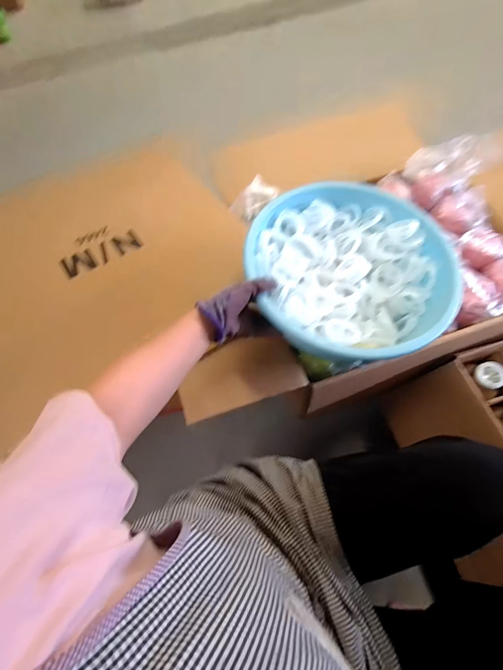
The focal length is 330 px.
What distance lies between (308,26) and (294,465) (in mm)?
1810

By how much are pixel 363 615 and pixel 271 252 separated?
52.2 cm

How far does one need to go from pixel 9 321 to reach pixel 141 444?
0.402 metres

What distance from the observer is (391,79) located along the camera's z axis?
1.434 metres

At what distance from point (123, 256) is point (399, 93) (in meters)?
1.503

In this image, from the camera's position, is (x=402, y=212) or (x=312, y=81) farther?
(x=312, y=81)

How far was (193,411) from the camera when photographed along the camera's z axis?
0.556 m

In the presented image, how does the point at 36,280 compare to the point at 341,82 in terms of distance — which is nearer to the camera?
the point at 36,280

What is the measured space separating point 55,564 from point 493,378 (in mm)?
770

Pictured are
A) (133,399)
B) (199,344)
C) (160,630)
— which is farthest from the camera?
(199,344)

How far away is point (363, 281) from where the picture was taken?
59.6 cm

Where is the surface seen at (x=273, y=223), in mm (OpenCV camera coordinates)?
(41, -209, 611)

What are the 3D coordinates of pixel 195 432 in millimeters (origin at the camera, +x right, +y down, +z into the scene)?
(-141, 245, 823)

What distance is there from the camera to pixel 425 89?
141.3cm

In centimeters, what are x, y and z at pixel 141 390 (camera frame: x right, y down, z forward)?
(-13.0, 6.5, 38.6)

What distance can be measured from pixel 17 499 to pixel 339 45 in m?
1.893

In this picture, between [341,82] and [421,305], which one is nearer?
[421,305]

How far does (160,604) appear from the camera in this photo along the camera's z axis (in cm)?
19.0

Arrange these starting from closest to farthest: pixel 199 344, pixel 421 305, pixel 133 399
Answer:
1. pixel 133 399
2. pixel 199 344
3. pixel 421 305

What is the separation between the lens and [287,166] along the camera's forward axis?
164.0 centimetres

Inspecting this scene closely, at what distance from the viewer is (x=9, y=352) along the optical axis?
0.740m

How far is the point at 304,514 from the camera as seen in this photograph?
0.412 m

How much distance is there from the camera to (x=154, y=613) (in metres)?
0.184
